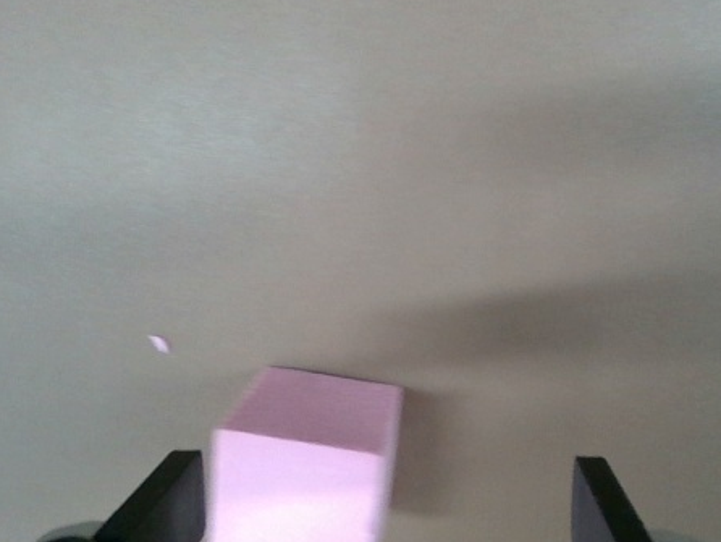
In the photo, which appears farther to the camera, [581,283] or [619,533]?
[581,283]

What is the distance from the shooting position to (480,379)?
0.892 ft

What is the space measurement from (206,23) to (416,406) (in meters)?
0.183

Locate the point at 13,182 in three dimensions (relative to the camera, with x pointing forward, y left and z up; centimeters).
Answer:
(28.2, 14.7, 3.8)

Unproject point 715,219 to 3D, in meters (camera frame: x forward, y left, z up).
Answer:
(0.241, -0.145, 0.021)

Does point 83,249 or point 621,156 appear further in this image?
point 83,249

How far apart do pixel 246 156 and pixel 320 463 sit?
4.96 inches

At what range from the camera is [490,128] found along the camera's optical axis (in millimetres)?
247

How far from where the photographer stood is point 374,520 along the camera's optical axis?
0.750ft

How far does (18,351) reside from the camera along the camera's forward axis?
0.988 ft

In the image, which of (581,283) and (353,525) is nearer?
(353,525)

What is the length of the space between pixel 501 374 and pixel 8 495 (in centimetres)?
24.2

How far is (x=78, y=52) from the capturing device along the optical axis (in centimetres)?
26.5

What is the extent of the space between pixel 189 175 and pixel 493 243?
5.13 inches

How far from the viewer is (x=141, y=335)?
0.291m

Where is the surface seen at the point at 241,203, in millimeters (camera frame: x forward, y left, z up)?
(269, 49, 29)

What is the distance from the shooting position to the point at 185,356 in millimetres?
290

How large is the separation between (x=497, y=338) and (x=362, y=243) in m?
0.071

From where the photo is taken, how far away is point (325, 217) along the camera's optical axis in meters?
0.265

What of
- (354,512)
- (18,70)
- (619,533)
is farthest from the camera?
(18,70)

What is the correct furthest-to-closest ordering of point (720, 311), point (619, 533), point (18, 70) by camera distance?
point (18, 70) > point (720, 311) > point (619, 533)

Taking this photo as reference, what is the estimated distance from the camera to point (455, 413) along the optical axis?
277 mm

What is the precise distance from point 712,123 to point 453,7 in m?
0.112
